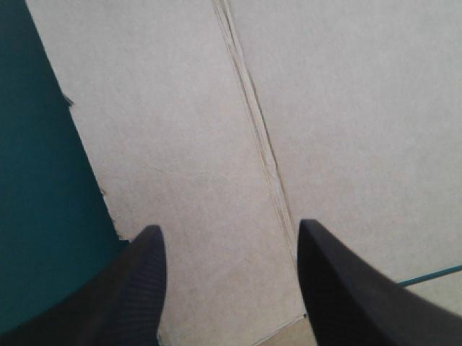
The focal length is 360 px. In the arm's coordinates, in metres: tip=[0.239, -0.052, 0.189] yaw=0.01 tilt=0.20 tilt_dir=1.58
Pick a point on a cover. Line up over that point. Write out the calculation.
Cover: at (159, 137)
Spot straight below the gripper: (229, 175)
Error right in the image ≈ -0.044 m
Error up in the image ≈ 0.027 m
Image right, in the arm's axes = (cos(yaw), sin(yaw)) = (cos(0.01), sin(0.01)) = (1.000, 0.010)
Image up, in the arm's axes = (-sin(yaw), cos(yaw)) = (-0.010, 1.000)
Move = error right × image right + error up × image up = -0.044 × (1.000, 0.010) + 0.027 × (-0.010, 1.000) = (-0.044, 0.027) m
Target = tip + move = (0.239, -0.052) + (-0.044, 0.027) = (0.195, -0.025) m
Length of the move = √((-0.044)² + 0.027²) = 0.052 m
Already lined up (within 0.02 m)? 0.052 ≥ 0.02, so no
